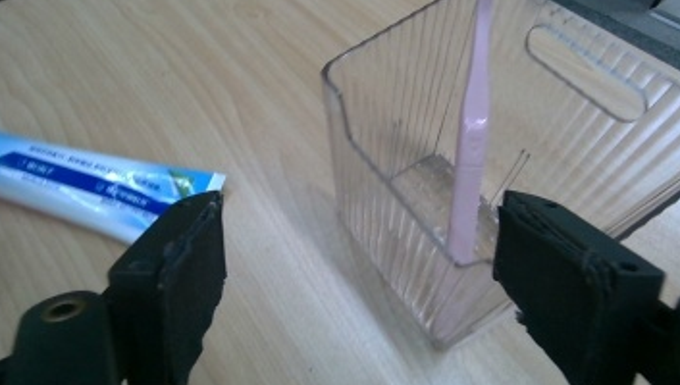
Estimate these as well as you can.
1. At what distance from the camera does the pink toothbrush appear? Write none for anything that's not in the picture.
18.2 centimetres.
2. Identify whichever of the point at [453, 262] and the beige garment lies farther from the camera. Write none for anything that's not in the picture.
none
